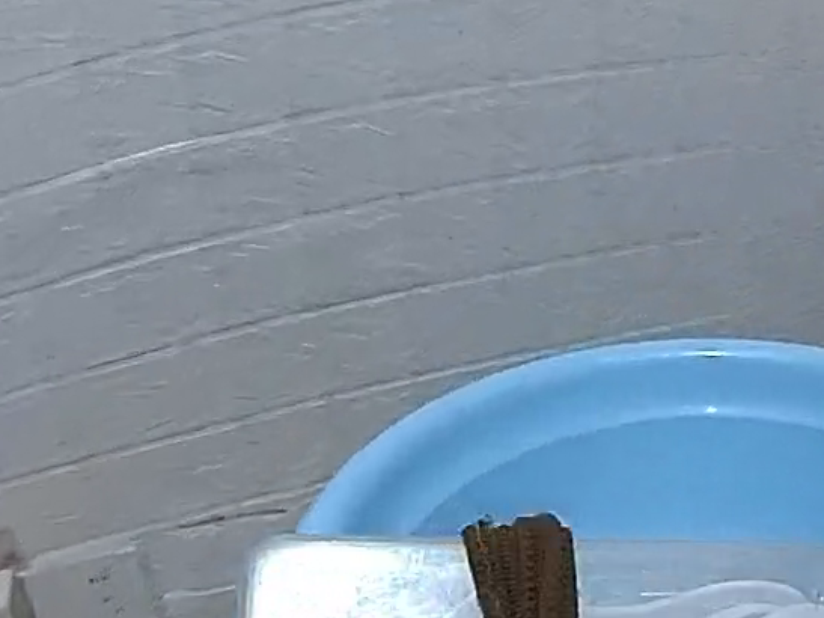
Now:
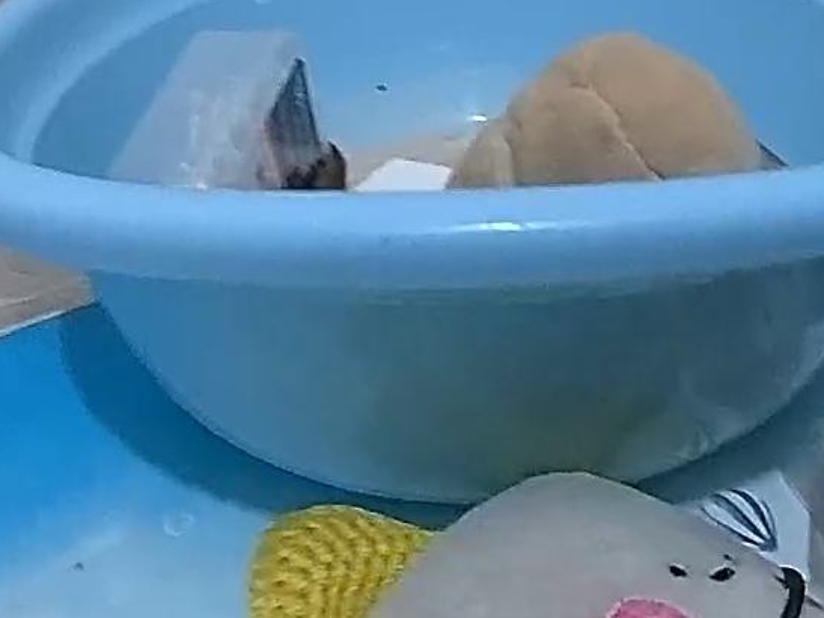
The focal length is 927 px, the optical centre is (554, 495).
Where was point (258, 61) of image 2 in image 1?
out of view
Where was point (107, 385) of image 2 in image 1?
out of view
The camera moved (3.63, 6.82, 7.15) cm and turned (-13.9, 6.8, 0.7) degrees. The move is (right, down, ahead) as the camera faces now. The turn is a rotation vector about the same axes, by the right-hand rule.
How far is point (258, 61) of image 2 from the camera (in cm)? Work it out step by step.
In image 1: out of view, so can't triangulate
Estimated depth ~ 15.9 cm
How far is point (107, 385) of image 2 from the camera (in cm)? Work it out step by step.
In image 1: out of view, so can't triangulate
Estimated depth ~ 22.3 cm
